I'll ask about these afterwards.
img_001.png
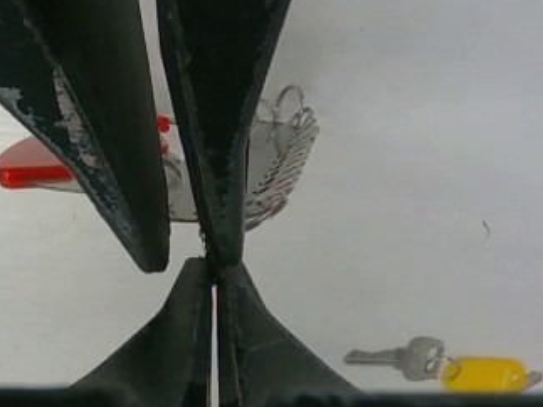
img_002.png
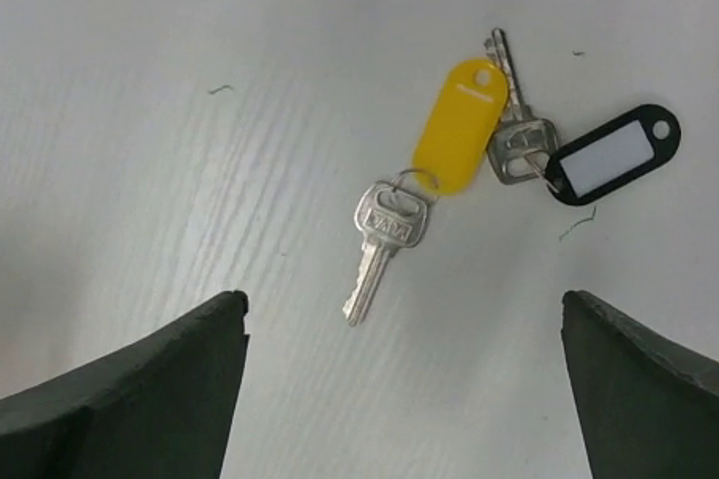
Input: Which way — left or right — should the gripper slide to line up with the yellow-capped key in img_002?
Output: Right.
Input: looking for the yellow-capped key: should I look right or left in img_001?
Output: Right.
